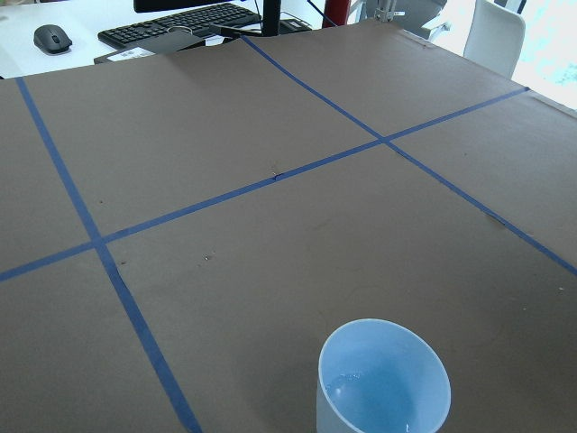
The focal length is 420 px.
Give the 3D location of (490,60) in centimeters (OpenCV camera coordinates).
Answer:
(76.3, -58.2, 156.7)

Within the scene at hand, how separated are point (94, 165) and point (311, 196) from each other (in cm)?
26.0

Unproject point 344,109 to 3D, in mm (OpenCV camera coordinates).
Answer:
(89, -168, 663)

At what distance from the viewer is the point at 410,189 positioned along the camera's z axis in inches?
20.45

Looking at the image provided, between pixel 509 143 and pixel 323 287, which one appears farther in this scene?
pixel 509 143

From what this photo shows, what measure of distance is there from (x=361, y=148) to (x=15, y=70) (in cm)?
74.7

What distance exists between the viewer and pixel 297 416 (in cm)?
30.2

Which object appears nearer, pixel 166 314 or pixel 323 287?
pixel 166 314

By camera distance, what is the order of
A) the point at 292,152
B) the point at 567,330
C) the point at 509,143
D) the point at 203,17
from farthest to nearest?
the point at 203,17, the point at 509,143, the point at 292,152, the point at 567,330

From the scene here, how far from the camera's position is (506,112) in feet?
2.33

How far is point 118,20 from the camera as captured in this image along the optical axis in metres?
1.11

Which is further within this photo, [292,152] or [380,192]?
[292,152]

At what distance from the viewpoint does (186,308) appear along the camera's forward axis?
1.181ft

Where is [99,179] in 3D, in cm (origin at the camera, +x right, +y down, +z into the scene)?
(-21.6, -4.0, 47.5)

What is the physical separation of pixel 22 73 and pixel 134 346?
2.543 ft

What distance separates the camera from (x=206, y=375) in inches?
12.50

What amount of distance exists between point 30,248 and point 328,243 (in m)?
0.29

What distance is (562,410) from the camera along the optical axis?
0.32 m

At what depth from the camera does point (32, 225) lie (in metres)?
0.41

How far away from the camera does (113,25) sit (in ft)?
3.54

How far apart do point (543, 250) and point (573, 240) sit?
0.05 metres

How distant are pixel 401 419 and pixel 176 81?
23.29 inches

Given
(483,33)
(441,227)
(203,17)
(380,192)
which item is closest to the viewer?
(441,227)
